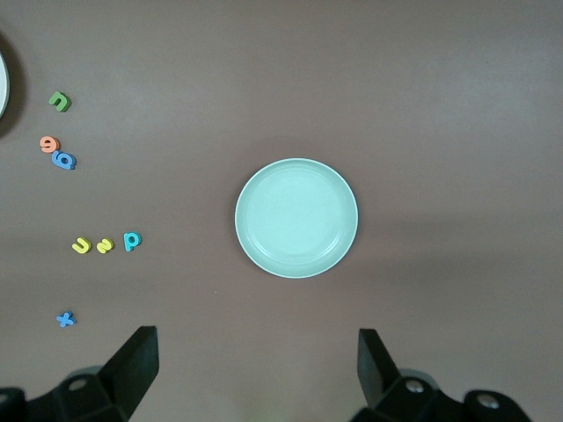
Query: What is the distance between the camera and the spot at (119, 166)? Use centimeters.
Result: It's 55.6 centimeters away.
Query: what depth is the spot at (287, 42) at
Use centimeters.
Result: Around 52.3 centimeters.
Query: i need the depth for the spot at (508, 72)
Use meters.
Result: About 0.534 meters from the camera.
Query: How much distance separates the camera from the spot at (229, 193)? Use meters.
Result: Roughly 0.566 meters from the viewpoint.
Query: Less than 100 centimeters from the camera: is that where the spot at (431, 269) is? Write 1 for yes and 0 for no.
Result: 1
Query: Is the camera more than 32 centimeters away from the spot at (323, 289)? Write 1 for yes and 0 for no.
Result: 1
